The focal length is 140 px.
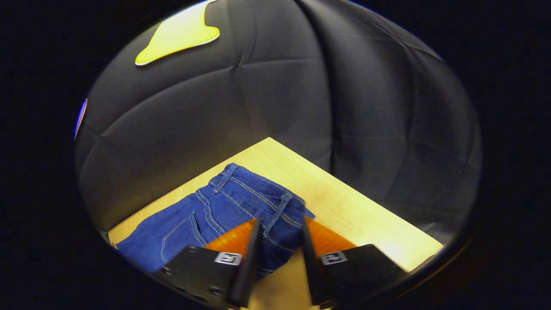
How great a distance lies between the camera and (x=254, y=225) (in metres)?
0.12

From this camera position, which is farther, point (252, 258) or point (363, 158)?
point (363, 158)

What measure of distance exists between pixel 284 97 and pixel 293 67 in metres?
0.10

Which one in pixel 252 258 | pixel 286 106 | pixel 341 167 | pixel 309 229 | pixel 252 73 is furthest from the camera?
pixel 341 167

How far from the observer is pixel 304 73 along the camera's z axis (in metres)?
0.30

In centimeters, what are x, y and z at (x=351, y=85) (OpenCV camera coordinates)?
(20.8, -23.1, 29.2)

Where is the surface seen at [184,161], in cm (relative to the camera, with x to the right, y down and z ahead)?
(-20.7, 0.7, 25.9)

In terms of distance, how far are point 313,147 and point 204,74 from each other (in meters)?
0.39

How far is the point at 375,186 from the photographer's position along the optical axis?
1.260 ft

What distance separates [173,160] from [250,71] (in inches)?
10.65

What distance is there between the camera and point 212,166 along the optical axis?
1.016ft

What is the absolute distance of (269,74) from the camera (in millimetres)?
251

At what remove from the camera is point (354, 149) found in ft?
1.31

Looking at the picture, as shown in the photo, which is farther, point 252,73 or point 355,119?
point 355,119

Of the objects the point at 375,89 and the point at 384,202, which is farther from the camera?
the point at 384,202

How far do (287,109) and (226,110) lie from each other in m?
0.16

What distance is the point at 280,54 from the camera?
231 millimetres

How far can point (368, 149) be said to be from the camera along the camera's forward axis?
35.7 centimetres

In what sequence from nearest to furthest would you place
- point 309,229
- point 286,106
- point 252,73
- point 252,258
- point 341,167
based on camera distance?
1. point 252,258
2. point 309,229
3. point 252,73
4. point 286,106
5. point 341,167

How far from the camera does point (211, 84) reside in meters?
0.20

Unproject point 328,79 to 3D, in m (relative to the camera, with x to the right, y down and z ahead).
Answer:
(0.158, -0.274, 0.332)

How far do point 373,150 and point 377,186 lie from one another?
0.15 m

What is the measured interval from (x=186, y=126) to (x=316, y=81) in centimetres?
36.4
